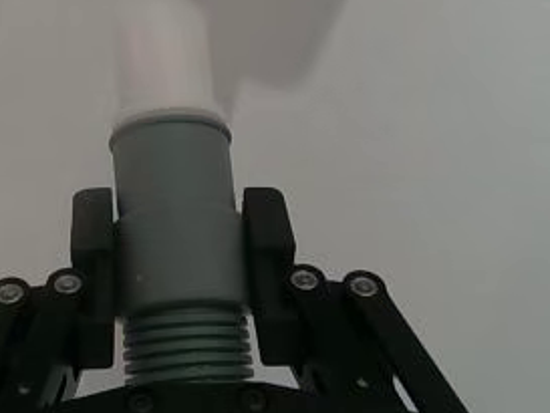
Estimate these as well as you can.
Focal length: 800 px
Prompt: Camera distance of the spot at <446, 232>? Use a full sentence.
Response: Measured from the camera, the spot at <446, 232> is 0.242 m away.

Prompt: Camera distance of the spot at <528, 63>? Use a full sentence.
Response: Measured from the camera, the spot at <528, 63> is 0.255 m away.

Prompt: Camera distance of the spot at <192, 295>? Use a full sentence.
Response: Measured from the camera, the spot at <192, 295> is 0.147 m away.

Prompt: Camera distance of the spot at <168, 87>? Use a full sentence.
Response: Measured from the camera, the spot at <168, 87> is 0.161 m away.

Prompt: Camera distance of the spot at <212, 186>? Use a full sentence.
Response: Measured from the camera, the spot at <212, 186> is 0.158 m away.

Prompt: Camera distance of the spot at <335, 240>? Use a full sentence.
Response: Measured from the camera, the spot at <335, 240> is 0.241 m away.

